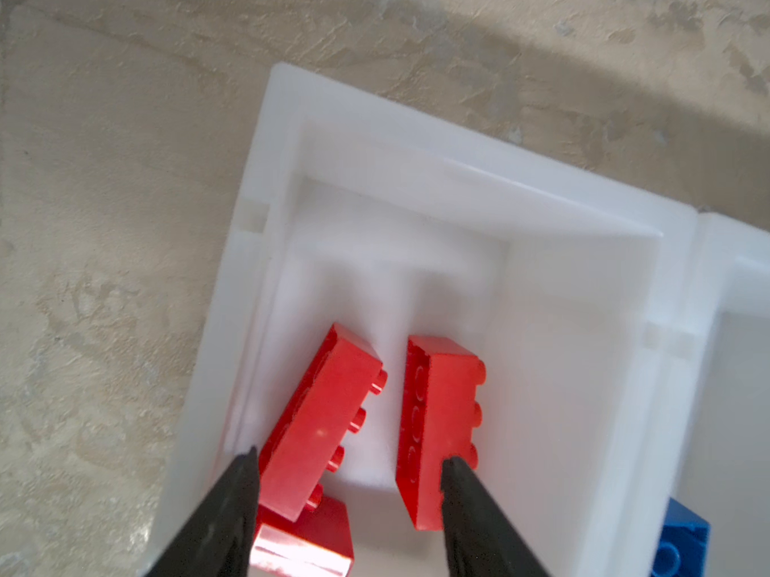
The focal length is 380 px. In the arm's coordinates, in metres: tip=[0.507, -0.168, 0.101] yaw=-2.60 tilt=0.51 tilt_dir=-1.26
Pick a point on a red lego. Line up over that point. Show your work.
Red lego: at (300, 452)
Spot straight below the gripper: (334, 416)
Gap right in the image ≈ -0.013 m
Gap up in the image ≈ -0.011 m
Image right, in the arm's axes = (cos(yaw), sin(yaw)) = (cos(-2.60), sin(-2.60)) = (-0.857, -0.516)
Image up, in the arm's axes = (-sin(yaw), cos(yaw)) = (0.516, -0.857)
Move = gap right × image right + gap up × image up = -0.013 × (-0.857, -0.516) + (-0.011) × (0.516, -0.857) = (0.005, 0.016) m
New position = tip + move = (0.507, -0.168) + (0.005, 0.016) = (0.512, -0.152) m
Distance to move = √(0.005² + 0.016²) = 0.017 m
Lined up to begin with (within 0.02 m)? 0.017 < 0.02, so yes
